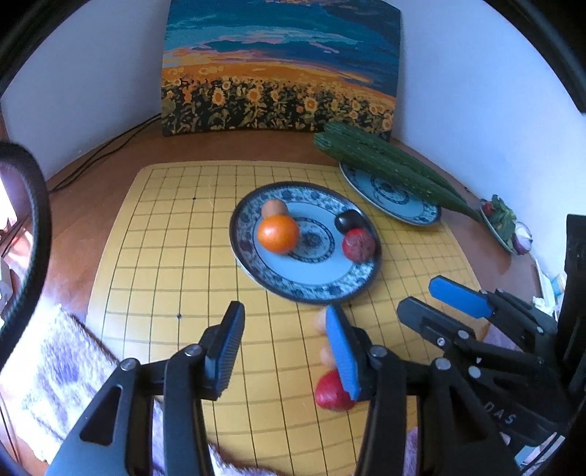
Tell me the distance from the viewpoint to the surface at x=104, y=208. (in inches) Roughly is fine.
8
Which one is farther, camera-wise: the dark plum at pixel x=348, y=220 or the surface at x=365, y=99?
surface at x=365, y=99
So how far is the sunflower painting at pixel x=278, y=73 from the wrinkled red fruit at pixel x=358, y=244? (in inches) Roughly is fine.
13
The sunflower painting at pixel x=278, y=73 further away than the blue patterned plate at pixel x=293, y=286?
yep
